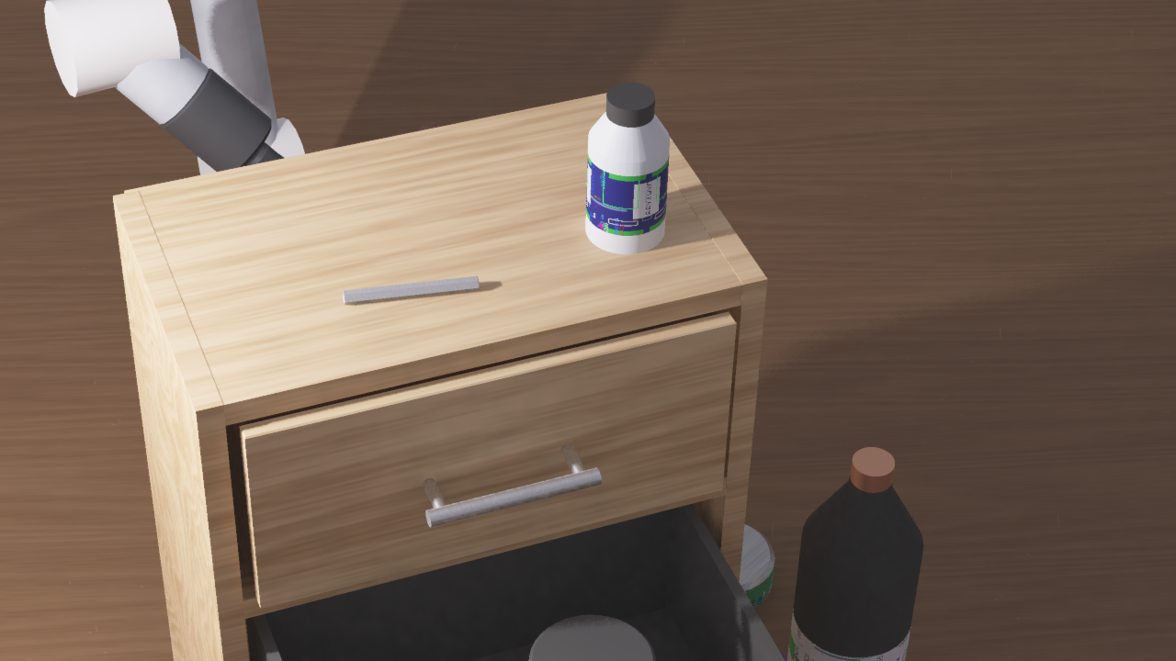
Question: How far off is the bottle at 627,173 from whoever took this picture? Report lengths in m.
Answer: Approximately 1.49 m.

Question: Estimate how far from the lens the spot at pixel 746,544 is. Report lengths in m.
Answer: Approximately 2.01 m.

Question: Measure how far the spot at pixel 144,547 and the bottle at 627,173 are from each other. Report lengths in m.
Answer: Approximately 0.74 m.

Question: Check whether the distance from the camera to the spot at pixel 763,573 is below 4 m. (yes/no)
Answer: Yes.

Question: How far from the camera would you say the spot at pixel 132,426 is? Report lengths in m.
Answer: Approximately 2.16 m.

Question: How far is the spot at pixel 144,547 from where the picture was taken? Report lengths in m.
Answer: Approximately 2.04 m.

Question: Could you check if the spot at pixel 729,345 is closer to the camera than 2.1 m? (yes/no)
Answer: Yes.

